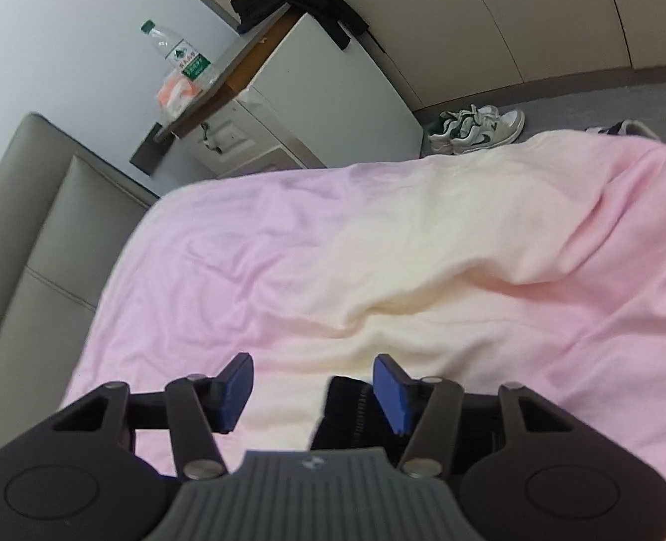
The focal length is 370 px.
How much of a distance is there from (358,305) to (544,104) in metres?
1.199

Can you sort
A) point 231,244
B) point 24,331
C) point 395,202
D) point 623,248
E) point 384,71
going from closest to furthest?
1. point 623,248
2. point 395,202
3. point 231,244
4. point 24,331
5. point 384,71

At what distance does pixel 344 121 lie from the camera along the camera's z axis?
3.205ft

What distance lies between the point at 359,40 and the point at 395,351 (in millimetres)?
1233

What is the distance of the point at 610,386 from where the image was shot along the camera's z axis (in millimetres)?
156

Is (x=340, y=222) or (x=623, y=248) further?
(x=340, y=222)

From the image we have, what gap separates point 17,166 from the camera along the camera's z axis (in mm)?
630

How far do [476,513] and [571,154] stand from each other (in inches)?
10.61

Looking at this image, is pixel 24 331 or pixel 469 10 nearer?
pixel 24 331

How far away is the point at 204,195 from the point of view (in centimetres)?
52.6

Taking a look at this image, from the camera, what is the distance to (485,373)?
0.696ft

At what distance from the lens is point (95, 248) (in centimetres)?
71.5

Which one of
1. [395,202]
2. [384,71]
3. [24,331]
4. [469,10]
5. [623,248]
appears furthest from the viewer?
[384,71]

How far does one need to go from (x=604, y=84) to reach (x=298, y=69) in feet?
3.318

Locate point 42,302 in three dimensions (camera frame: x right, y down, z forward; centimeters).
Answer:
(-63.4, 6.8, 62.7)

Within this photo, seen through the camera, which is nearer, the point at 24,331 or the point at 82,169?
the point at 24,331

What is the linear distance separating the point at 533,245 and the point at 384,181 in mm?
188

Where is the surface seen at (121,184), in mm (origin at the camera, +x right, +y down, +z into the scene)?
(-514, -212, 787)

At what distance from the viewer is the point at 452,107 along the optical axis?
1270 mm

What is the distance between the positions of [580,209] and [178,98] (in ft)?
2.799

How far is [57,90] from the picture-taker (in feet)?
2.522

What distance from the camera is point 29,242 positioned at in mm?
641

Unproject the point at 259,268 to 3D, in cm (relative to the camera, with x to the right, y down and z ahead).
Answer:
(-7.9, -0.2, 39.5)
